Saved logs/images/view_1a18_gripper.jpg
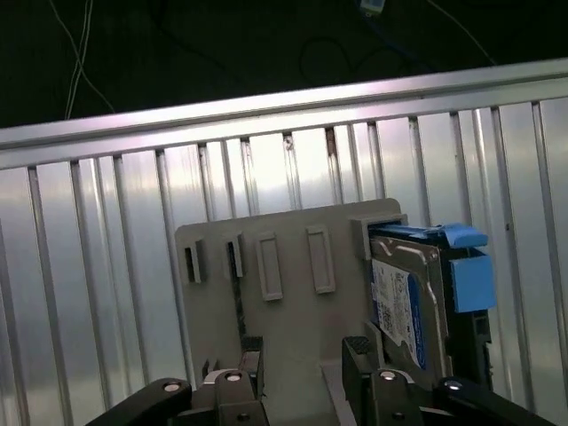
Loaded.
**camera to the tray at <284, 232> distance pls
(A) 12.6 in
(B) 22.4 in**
A

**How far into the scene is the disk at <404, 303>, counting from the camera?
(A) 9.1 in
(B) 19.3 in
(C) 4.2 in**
A

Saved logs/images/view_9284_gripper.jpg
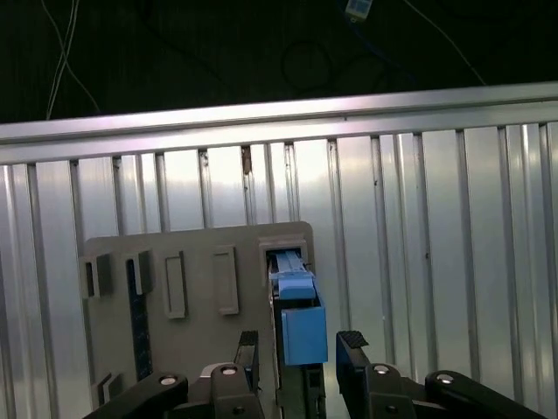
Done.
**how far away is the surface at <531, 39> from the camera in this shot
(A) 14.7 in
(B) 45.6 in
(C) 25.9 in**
B

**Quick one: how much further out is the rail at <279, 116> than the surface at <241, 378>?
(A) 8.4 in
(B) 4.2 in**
A

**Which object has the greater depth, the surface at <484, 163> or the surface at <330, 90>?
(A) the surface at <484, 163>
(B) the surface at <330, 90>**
B

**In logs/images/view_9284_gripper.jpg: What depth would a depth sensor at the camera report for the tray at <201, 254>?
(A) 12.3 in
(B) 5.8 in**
A

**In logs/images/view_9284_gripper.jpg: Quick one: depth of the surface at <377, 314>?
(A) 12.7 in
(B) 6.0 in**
A

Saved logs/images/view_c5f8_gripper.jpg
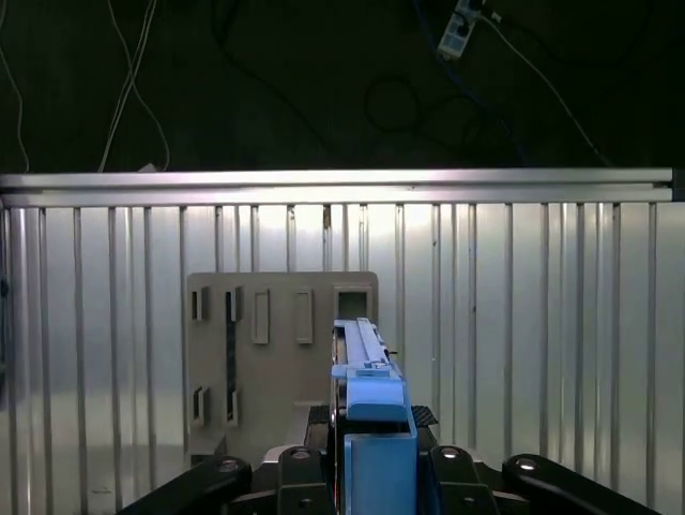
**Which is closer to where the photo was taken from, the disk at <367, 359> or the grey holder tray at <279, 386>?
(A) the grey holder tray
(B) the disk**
B

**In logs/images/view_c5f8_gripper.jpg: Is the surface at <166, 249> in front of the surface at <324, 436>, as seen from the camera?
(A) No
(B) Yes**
A

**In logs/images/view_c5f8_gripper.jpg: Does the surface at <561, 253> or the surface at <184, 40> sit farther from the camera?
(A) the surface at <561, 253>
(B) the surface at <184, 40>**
B

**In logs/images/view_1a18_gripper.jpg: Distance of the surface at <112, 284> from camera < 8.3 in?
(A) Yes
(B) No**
B

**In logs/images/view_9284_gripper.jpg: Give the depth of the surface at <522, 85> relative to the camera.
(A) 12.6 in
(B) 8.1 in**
A

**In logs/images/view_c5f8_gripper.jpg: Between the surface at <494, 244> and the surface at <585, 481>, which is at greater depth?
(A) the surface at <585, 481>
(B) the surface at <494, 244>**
B

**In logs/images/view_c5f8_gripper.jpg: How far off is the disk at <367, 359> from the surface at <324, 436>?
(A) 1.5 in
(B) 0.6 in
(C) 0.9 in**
A

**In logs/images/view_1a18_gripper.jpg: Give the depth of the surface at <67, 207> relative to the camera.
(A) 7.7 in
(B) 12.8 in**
B

